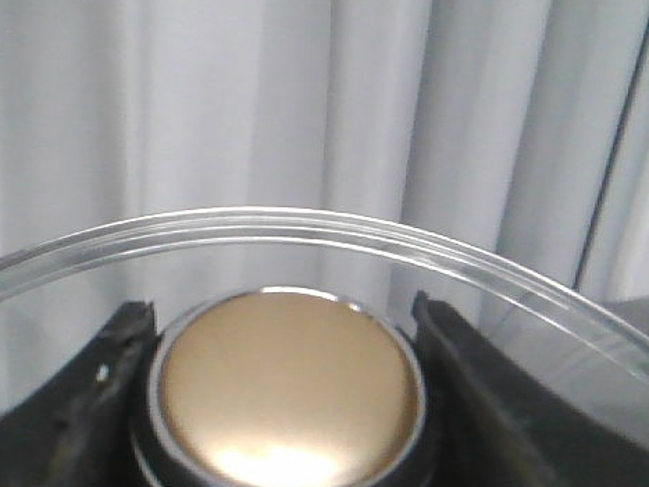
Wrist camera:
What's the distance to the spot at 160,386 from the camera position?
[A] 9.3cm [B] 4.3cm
A
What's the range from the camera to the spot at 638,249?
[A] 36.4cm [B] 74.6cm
B
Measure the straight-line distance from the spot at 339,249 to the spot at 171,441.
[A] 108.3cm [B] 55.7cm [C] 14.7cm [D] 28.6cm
C
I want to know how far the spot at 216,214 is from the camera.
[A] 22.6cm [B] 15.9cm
A
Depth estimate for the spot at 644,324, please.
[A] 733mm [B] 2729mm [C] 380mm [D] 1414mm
A
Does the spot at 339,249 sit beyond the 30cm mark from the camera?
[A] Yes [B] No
B
